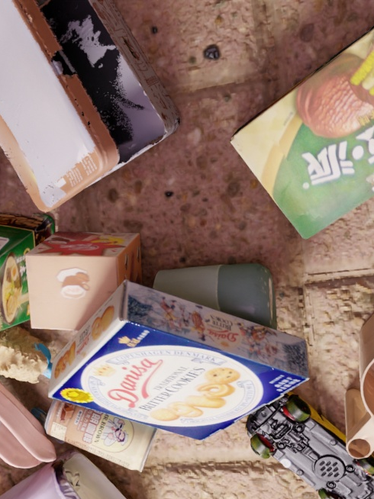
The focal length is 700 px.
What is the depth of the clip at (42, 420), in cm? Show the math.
Edges: (33, 407), (63, 440)
Physical span ≈ 5.2 cm
Span in the image = √((63 - 33)² + (440 - 407)²) = 45 px
Depth = focal length × physical span / span in the image = 700 × 5.2 / 45 = 80.9 cm
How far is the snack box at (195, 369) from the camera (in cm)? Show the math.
Edges: (80, 328), (294, 389)
Physical span ≈ 20.7 cm
Span in the image = √((294 - 80)² + (389 - 328)²) = 223 px
Depth = focal length × physical span / span in the image = 700 × 20.7 / 223 = 65.0 cm
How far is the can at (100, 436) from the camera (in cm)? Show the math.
Edges: (46, 416), (149, 450)
Physical span ≈ 12.0 cm
Span in the image = √((149 - 46)² + (450 - 416)²) = 108 px
Depth = focal length × physical span / span in the image = 700 × 12.0 / 108 = 77.8 cm
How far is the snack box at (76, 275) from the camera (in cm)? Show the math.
Edges: (27, 280), (141, 280)
Physical span ≈ 11.5 cm
Span in the image = 141 - 27 = 114 px
Depth = focal length × physical span / span in the image = 700 × 11.5 / 114 = 70.6 cm
